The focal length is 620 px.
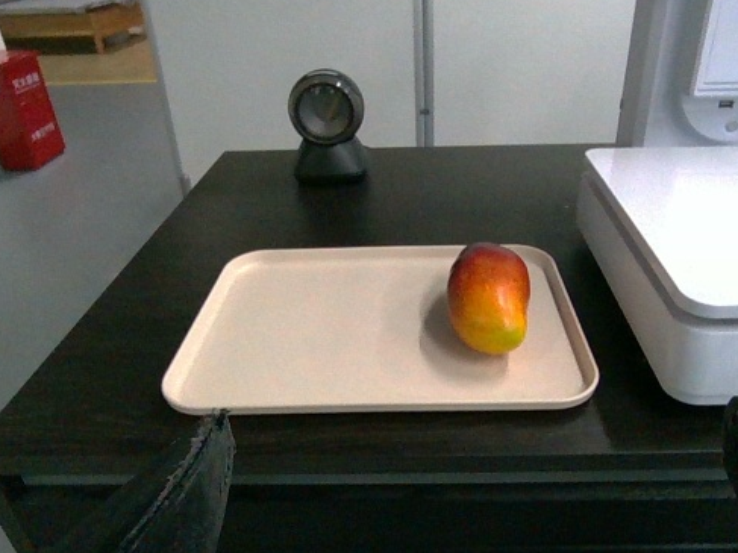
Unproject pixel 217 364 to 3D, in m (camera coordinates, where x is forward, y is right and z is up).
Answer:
(0.468, -0.113, -0.066)

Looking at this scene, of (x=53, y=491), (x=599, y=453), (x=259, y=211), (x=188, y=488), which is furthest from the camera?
(x=259, y=211)

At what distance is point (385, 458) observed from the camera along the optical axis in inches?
14.96

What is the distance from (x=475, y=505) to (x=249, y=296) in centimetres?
27.3

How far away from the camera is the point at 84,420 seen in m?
0.429

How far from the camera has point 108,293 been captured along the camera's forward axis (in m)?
0.576

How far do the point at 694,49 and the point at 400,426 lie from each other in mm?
473

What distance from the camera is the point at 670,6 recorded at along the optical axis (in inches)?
22.65

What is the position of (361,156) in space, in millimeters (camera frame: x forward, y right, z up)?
(786, -9, 154)

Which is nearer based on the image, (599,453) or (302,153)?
(599,453)

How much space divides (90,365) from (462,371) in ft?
0.928

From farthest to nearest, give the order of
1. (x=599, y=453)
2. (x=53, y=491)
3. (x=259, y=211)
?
(x=259, y=211)
(x=53, y=491)
(x=599, y=453)

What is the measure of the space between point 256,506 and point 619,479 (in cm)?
23.1

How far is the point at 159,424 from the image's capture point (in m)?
0.419

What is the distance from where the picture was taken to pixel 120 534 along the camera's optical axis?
7.4 cm

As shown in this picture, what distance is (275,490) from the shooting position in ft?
1.286

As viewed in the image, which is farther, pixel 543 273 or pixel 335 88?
pixel 335 88

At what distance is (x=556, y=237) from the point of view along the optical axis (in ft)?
1.994

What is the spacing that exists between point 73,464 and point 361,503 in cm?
18.6

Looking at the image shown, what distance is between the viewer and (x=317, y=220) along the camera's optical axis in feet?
2.247

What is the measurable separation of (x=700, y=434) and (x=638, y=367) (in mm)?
68

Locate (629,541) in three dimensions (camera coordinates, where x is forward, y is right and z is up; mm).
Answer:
(384, 171, -175)

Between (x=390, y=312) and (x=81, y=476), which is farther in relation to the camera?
(x=390, y=312)
